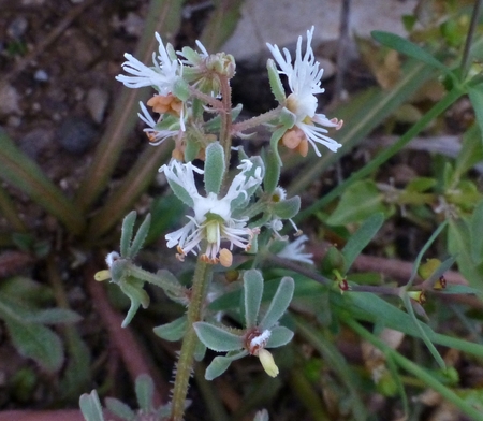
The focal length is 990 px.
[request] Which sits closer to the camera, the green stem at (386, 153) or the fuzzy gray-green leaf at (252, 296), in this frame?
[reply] The fuzzy gray-green leaf is in front.
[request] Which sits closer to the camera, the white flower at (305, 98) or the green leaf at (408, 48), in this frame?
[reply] The white flower is in front.
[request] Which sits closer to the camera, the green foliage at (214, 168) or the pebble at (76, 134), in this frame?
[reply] The green foliage is in front.
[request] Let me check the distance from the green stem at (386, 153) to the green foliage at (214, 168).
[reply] 4.3 centimeters
